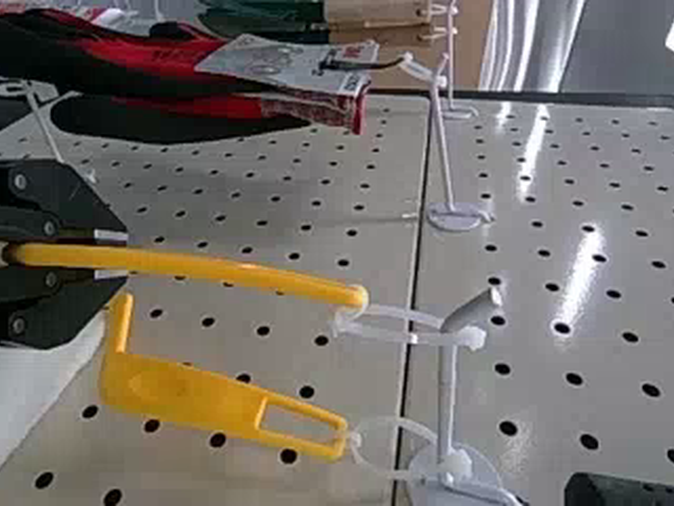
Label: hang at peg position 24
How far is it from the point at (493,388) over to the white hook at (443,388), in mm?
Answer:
88 millimetres
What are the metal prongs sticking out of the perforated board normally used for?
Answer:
Hanging items for display
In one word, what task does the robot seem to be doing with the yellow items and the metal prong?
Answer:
Hanging
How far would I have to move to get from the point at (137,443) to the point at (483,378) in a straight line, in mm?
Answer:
147 millimetres
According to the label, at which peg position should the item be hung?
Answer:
Peg position 24
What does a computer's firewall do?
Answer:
It monitors and filters network traffic to block unwanted connections.
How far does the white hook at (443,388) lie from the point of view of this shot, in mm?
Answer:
123 millimetres
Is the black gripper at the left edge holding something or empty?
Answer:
The gripper is closed on a long yellow item.
